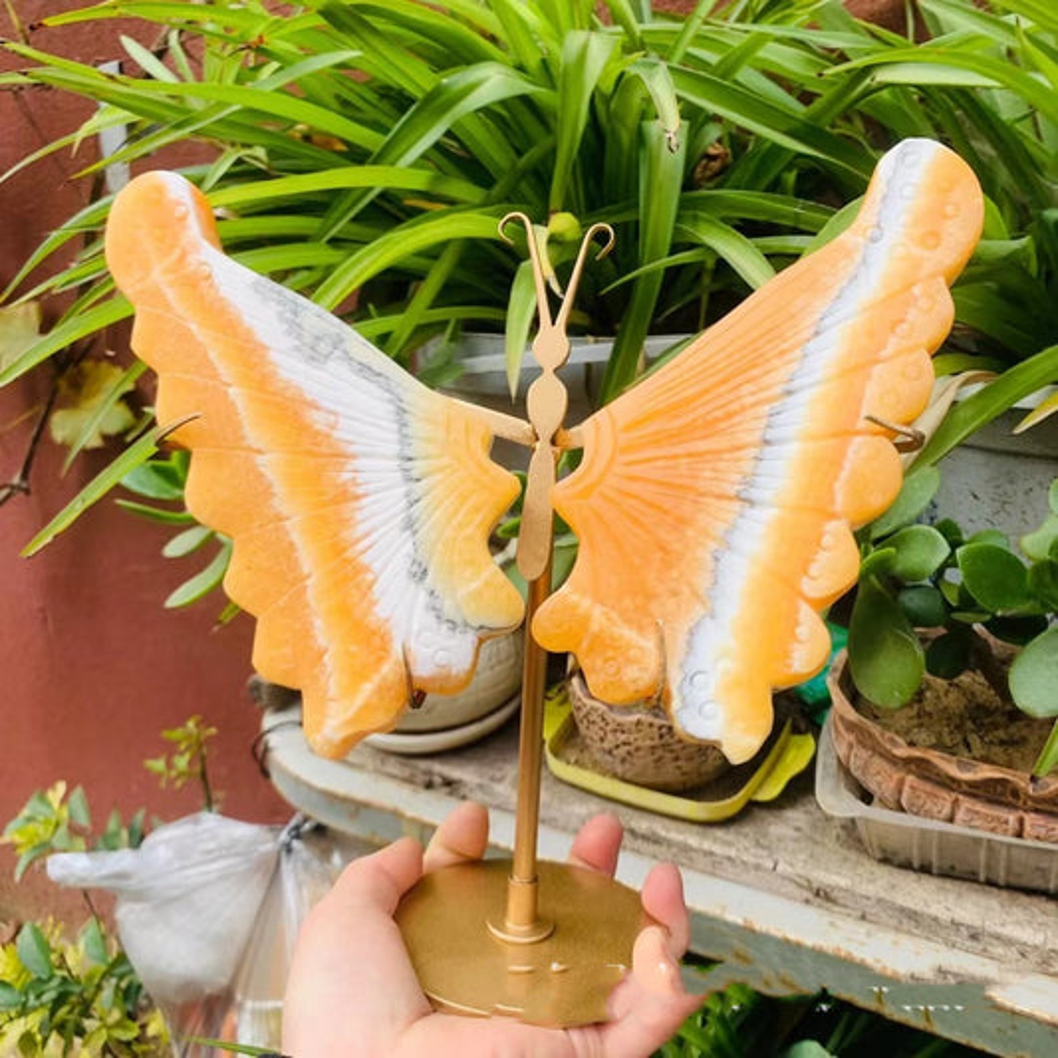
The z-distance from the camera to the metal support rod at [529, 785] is 0.564 m.
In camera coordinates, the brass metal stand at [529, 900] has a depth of 0.567 m.
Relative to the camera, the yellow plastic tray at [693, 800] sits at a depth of 0.736 m.
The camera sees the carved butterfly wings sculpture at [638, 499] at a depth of 0.509 m.
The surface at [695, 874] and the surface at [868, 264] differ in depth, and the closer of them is the surface at [868, 264].
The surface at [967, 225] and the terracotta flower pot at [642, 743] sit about 0.306 m from each other.
